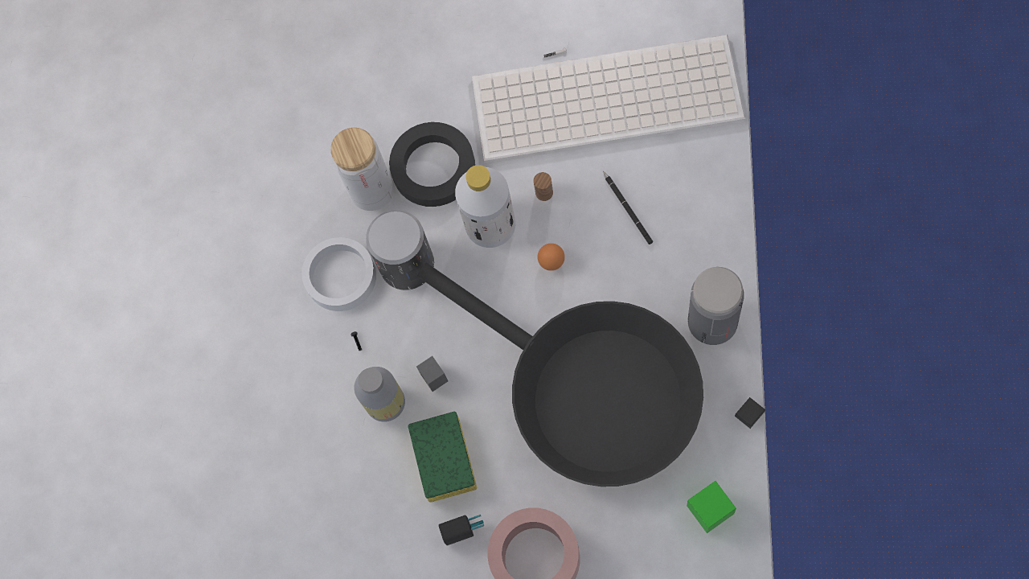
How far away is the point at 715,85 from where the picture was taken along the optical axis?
6.389 ft

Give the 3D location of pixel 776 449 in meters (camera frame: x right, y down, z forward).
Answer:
(0.490, 0.299, 2.683)

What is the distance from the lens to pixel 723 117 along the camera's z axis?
6.348 ft

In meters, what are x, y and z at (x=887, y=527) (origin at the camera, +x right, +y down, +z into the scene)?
(0.682, 0.435, 2.621)

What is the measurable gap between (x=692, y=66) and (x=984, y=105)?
1.150 m

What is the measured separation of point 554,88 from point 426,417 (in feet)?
1.594

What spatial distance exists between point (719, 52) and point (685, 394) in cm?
48.6

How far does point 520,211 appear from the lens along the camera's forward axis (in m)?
1.930

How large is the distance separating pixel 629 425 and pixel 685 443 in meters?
0.086

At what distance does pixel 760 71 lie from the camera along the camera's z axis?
293.5 centimetres

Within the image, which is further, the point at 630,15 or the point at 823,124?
the point at 823,124

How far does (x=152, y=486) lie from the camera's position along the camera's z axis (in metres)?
1.848

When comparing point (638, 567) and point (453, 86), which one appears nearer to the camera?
point (638, 567)

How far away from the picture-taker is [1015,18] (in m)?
2.928

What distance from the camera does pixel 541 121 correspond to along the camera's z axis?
1.954 m

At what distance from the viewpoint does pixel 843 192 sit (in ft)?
9.305

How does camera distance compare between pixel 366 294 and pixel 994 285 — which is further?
pixel 994 285

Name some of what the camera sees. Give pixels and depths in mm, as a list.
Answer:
- cube (711, 507): 1740 mm
- ball (551, 256): 1868 mm
